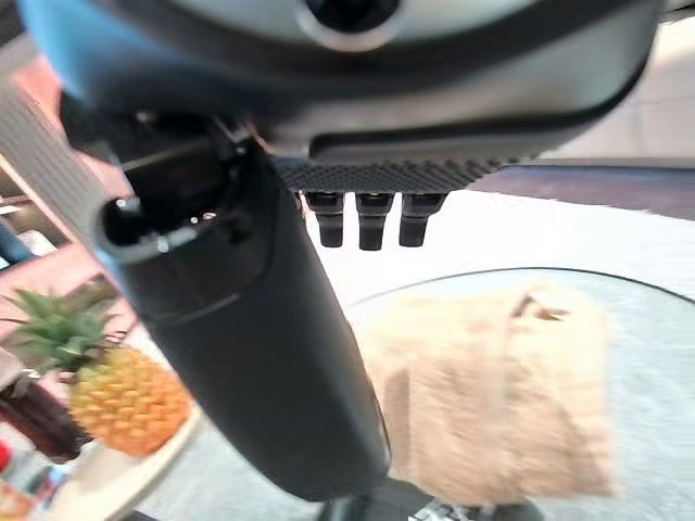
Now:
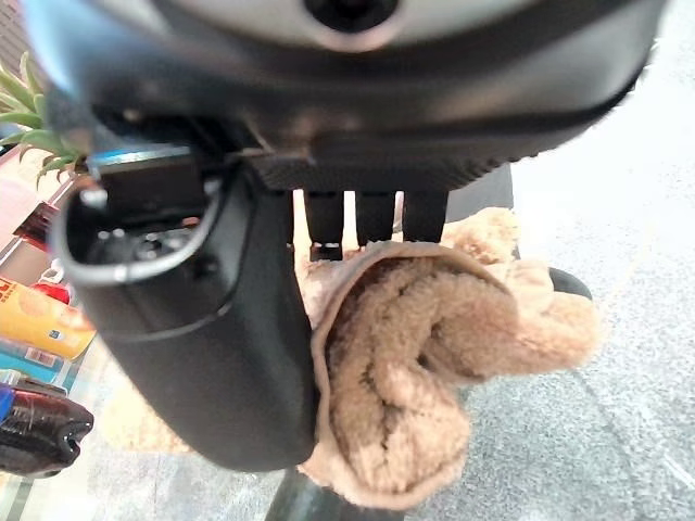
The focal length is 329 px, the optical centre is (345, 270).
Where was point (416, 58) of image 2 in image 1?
on the gripper
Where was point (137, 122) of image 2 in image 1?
on the gripper
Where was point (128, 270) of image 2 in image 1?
moved
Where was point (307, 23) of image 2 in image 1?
moved
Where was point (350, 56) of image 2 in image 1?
on the gripper
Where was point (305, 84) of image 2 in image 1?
on the gripper
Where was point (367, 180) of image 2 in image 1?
on the gripper
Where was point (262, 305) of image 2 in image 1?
moved
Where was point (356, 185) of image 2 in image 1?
on the gripper
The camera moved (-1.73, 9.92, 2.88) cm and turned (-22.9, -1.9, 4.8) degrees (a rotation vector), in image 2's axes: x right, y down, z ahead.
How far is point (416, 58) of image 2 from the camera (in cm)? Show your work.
Same point in image 1: it moves with the camera, so can't triangulate
Depth by eye ≈ 4.3 cm
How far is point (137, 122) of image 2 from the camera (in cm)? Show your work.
Same point in image 1: it moves with the camera, so can't triangulate
Depth by eye ≈ 5.3 cm
